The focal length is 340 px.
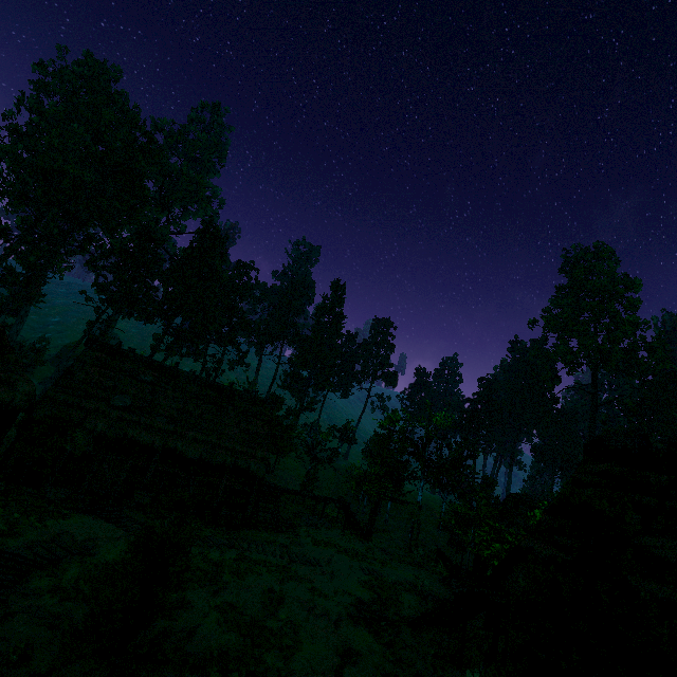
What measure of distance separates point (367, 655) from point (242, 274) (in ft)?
194

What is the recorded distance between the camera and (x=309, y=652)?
9.95 metres

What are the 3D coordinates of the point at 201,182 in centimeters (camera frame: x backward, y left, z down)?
(-5503, 2227, -2537)

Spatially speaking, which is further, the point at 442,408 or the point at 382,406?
the point at 442,408

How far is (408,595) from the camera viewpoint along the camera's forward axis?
52.0 ft

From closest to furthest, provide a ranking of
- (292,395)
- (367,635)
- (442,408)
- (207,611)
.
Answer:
(207,611) < (367,635) < (292,395) < (442,408)

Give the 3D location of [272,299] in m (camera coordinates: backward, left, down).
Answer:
(-64.31, 12.56, -7.34)

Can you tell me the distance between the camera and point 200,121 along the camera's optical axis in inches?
2581

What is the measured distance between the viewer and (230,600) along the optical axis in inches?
448

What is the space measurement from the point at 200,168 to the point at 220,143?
702 cm

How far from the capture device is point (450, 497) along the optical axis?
7906 cm

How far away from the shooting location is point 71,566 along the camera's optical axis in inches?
415

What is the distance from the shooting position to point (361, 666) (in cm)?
976

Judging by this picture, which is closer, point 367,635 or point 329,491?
point 367,635

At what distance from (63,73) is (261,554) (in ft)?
261

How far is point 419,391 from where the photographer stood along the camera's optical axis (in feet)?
240

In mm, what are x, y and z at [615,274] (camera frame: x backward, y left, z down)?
(-56531, -46197, -10688)

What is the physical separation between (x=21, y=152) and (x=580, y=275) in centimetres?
8900

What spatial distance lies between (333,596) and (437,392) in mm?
63863

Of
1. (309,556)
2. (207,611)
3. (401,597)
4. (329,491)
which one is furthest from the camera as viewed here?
(329,491)

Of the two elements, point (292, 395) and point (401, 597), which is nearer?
point (401, 597)

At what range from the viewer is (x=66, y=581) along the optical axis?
33.4ft

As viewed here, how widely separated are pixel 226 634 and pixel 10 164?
208 ft
